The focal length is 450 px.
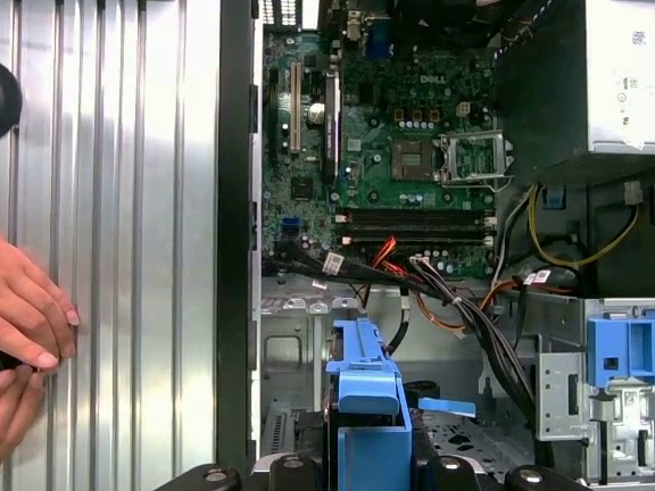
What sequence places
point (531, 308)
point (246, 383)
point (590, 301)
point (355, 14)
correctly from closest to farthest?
1. point (246, 383)
2. point (590, 301)
3. point (531, 308)
4. point (355, 14)

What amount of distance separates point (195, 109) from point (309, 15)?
0.14 metres

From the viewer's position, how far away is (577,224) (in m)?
0.47

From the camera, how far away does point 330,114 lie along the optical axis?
37.9 centimetres

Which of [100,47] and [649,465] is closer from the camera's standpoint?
[649,465]

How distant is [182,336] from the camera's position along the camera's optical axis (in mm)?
445

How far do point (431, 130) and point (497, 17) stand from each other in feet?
0.38

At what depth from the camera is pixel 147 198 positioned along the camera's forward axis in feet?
1.48

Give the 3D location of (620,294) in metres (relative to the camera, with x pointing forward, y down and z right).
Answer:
(0.415, 0.046, 0.275)

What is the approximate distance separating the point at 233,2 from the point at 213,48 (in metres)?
0.19

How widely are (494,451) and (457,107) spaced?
0.33 metres

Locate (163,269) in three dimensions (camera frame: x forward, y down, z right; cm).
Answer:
(44.7, 2.4, -16.2)

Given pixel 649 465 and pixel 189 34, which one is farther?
pixel 189 34

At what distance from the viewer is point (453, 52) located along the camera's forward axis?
1.510 feet

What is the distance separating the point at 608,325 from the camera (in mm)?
301

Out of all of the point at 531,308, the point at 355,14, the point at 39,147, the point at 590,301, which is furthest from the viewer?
the point at 39,147

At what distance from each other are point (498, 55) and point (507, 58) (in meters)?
0.02

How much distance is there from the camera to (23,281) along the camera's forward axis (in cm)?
40.9

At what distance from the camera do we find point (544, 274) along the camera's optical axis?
37.3cm

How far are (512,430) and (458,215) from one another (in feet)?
0.69

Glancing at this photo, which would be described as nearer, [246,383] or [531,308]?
[246,383]

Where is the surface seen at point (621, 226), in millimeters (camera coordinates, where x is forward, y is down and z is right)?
(417, -18, 277)

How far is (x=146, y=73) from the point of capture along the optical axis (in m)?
0.46
